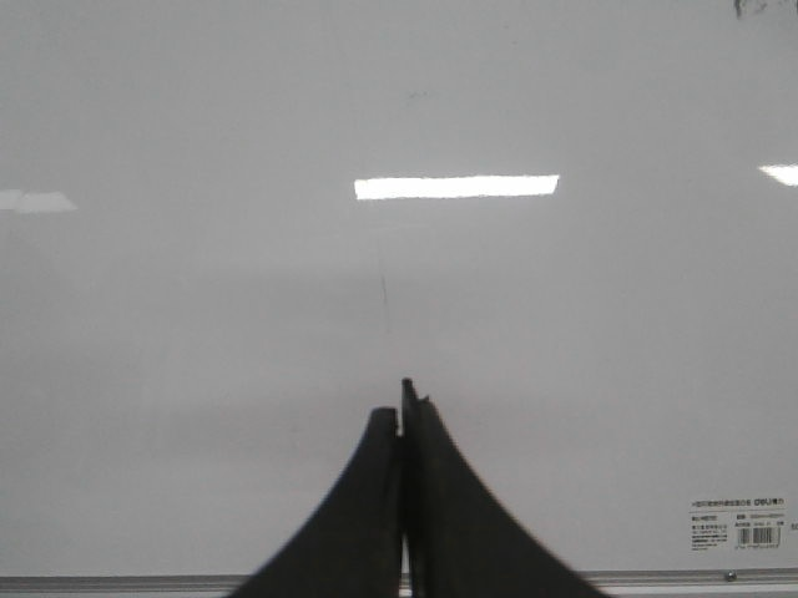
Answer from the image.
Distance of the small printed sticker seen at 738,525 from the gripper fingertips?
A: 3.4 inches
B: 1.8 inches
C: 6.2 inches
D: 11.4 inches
D
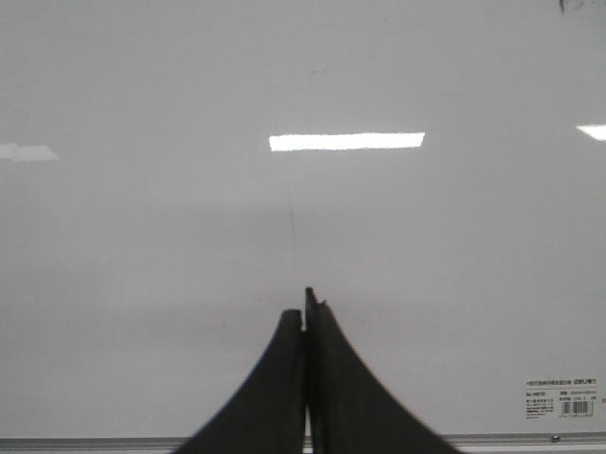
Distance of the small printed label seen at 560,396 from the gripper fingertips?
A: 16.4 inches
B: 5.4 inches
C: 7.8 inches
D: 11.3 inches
D
